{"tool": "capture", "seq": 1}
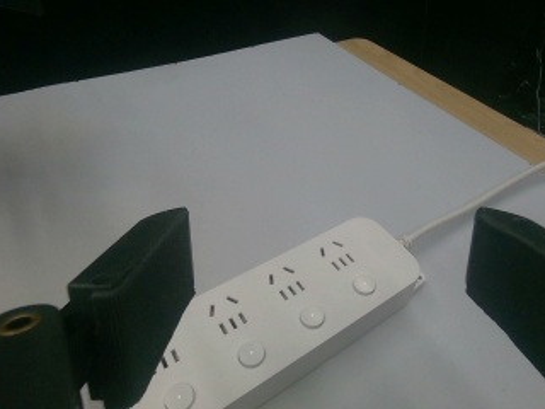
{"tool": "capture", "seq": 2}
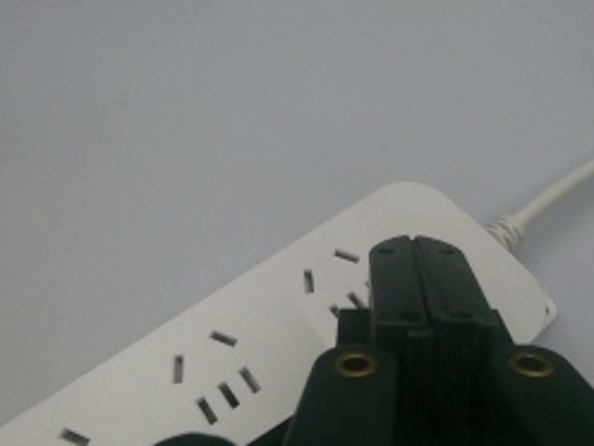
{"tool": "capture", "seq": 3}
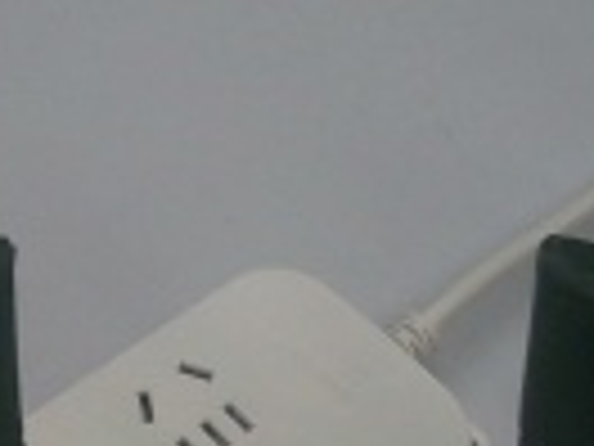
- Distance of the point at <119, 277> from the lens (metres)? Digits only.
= 0.264
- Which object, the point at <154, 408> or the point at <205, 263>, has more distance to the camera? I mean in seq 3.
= point at <205, 263>
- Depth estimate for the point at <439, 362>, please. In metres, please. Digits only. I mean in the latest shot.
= 0.258
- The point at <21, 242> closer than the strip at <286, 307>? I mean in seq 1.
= nope
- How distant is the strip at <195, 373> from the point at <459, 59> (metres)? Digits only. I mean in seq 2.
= 0.195
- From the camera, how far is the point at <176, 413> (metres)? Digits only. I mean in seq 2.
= 0.134
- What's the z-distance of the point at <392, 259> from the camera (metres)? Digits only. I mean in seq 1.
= 0.254
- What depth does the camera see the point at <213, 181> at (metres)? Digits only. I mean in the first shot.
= 0.358
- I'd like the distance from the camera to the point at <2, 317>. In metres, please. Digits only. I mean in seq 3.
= 0.090
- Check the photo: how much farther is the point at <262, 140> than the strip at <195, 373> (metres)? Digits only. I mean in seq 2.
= 0.091
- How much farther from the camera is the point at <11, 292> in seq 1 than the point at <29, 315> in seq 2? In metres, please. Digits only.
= 0.080
